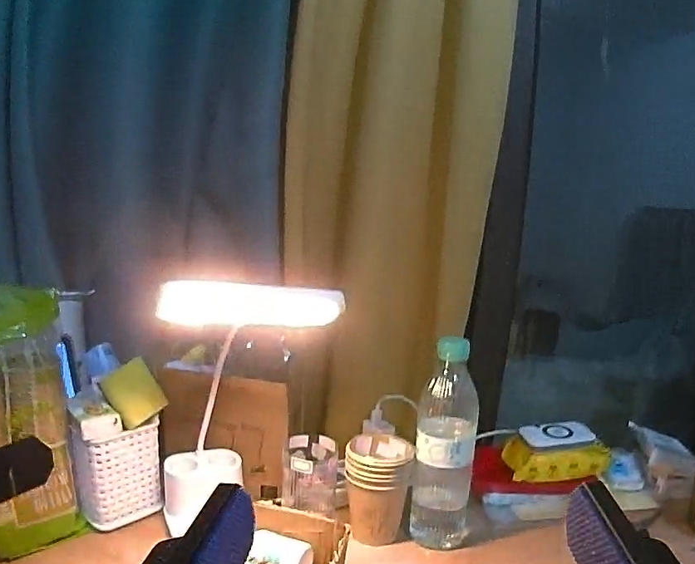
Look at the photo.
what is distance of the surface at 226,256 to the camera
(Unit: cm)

around 64 centimetres

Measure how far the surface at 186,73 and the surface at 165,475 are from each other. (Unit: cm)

around 50 centimetres

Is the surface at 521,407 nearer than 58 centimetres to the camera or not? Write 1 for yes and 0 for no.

0

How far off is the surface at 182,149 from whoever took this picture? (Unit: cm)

around 63 centimetres

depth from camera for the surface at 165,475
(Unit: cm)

around 51 centimetres

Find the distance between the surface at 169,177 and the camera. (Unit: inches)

around 25 inches

